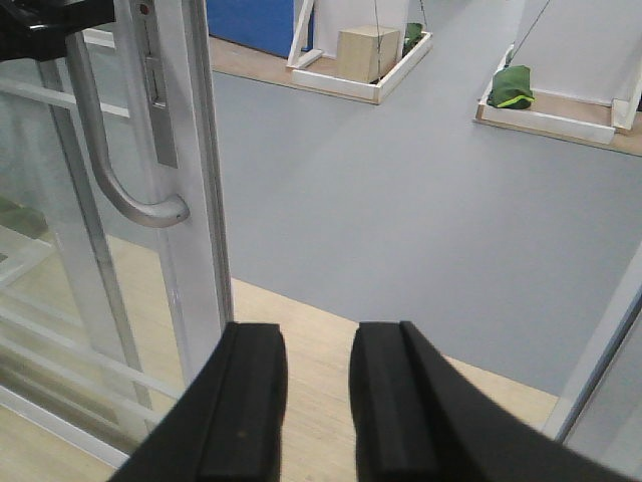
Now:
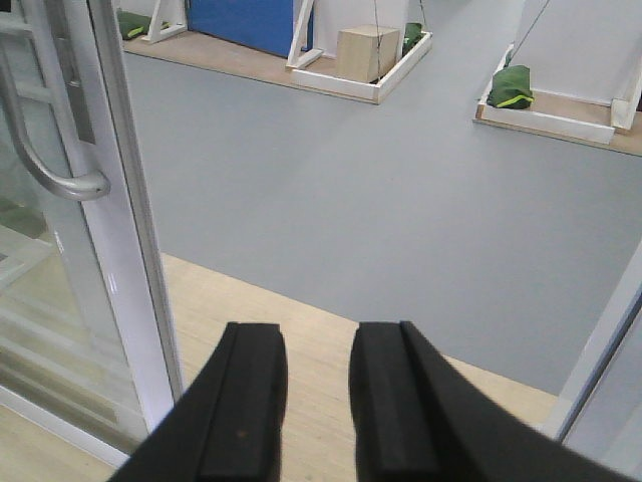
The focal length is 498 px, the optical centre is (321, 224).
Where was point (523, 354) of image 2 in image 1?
[523, 355]
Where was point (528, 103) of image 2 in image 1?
[528, 104]
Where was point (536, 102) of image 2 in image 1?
[536, 103]
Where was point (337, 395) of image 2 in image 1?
[338, 395]
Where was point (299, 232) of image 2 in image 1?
[299, 232]
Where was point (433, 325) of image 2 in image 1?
[434, 326]
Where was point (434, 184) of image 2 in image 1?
[435, 184]
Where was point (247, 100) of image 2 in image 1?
[247, 101]
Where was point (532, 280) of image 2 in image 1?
[532, 281]
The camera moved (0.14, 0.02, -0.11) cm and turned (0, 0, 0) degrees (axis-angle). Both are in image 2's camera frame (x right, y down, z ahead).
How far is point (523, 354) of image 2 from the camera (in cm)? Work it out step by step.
Same point in image 1: (523, 355)
Lens distortion: small
Corrected for the turn = (523, 355) rotated by (0, 0, 0) degrees = (523, 355)
Shift in y = 355 − 354 = 1 px, too small to triangulate
Depth ≈ 141.9 cm
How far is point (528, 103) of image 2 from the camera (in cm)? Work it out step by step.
Same point in image 1: (528, 104)
Lens distortion: small
Corrected for the turn = (528, 104) rotated by (0, 0, 0) degrees = (528, 104)
Shift in y = 104 − 103 = 1 px, too small to triangulate
Depth ≈ 262.5 cm
